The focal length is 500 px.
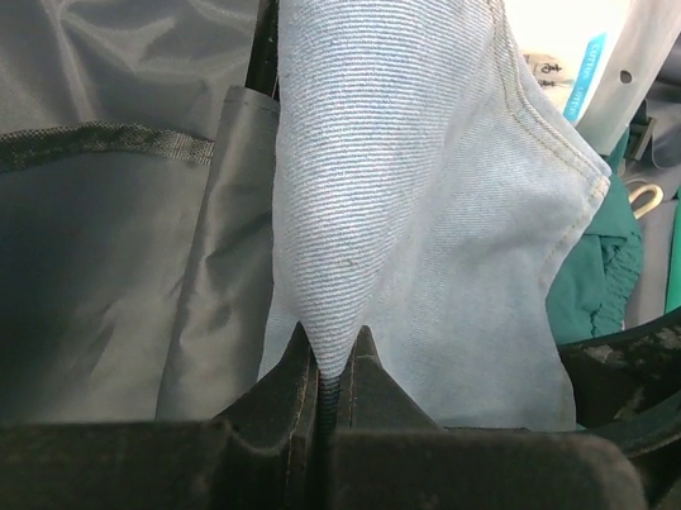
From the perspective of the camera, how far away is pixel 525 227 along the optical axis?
20.8 centimetres

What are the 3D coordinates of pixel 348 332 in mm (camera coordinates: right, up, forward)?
(2, -17, 109)

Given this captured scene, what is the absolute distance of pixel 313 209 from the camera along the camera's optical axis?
105 millimetres

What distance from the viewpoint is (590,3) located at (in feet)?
0.788

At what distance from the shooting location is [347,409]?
0.271ft

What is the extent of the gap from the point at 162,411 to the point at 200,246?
7.6 cm

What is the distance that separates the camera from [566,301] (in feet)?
0.951

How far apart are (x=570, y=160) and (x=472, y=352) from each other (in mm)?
95

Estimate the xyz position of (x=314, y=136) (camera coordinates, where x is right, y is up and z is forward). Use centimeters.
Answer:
(-0.5, 2.5, 10.6)

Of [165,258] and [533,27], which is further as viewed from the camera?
[533,27]

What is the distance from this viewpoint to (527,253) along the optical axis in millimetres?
216

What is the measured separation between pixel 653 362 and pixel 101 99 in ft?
0.848

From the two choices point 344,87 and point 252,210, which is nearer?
point 344,87

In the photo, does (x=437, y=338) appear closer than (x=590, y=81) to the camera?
Yes

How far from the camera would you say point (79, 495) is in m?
0.031

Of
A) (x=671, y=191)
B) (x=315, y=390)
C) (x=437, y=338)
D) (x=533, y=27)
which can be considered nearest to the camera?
(x=315, y=390)

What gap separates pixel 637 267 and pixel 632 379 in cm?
14.4

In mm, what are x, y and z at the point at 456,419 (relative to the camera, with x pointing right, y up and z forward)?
(50, -70, 207)

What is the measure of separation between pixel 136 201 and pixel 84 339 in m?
0.065

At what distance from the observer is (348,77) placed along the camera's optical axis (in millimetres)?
107

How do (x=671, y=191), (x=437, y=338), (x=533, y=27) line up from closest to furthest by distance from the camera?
(x=437, y=338) < (x=533, y=27) < (x=671, y=191)

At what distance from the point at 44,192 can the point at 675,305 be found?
401 mm

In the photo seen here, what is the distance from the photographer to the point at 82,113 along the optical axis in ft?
0.610
